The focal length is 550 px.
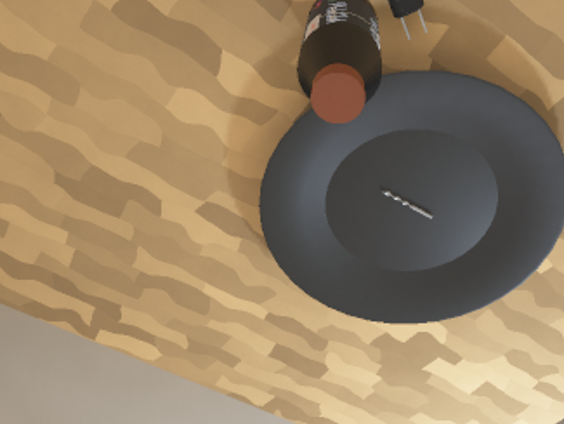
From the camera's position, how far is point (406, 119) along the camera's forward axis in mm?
437

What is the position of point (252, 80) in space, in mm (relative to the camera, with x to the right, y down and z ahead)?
(-22, -102, 442)

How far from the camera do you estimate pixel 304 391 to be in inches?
26.22

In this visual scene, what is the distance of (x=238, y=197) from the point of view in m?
0.508

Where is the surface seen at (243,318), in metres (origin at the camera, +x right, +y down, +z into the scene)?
(-0.040, 0.115, 0.601)

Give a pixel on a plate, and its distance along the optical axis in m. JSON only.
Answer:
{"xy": [431, 165], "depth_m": 0.462}

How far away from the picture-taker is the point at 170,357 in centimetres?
65.0

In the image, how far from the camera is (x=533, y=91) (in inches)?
16.46

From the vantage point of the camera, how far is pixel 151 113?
1.540 feet

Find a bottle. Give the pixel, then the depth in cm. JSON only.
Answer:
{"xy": [341, 56], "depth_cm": 31.3}

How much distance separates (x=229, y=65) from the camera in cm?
43.7

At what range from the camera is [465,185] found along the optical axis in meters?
0.469

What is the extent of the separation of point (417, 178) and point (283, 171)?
0.115 meters
